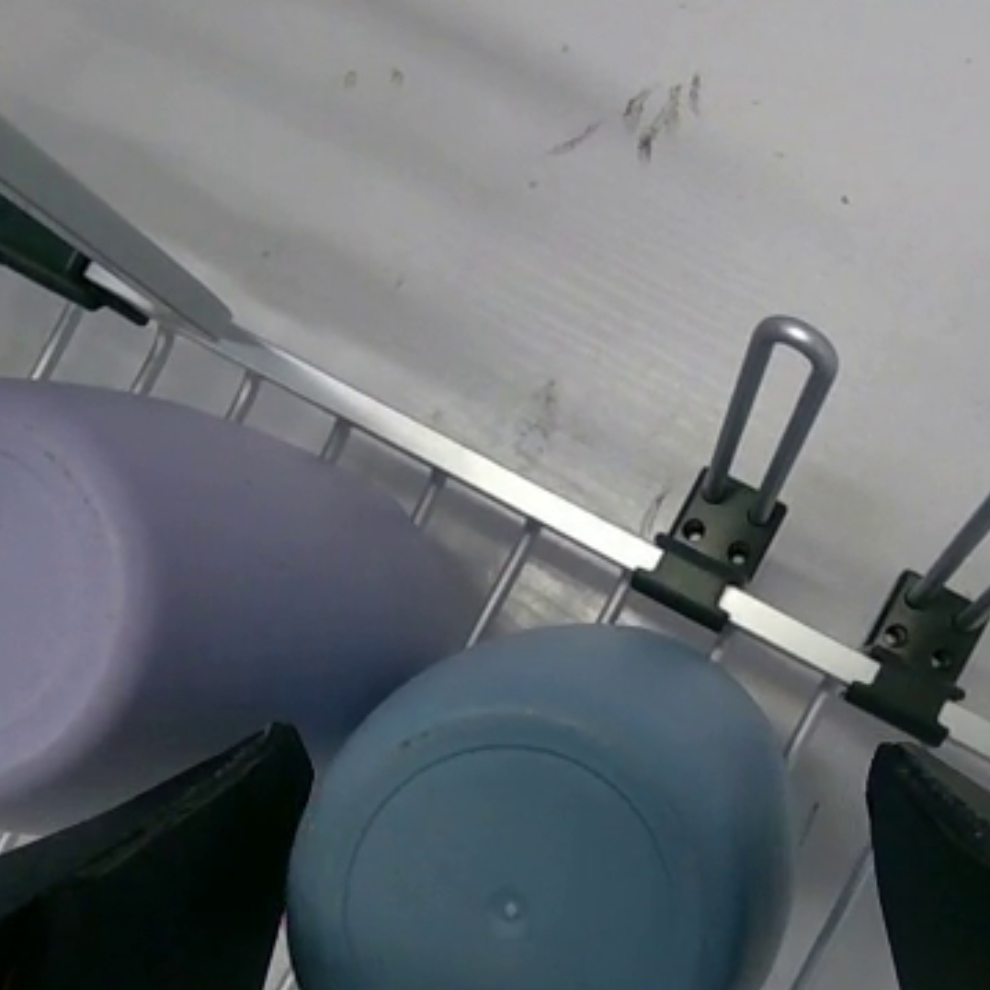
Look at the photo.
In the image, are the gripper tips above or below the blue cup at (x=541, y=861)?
above
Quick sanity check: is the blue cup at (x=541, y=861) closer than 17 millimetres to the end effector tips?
no
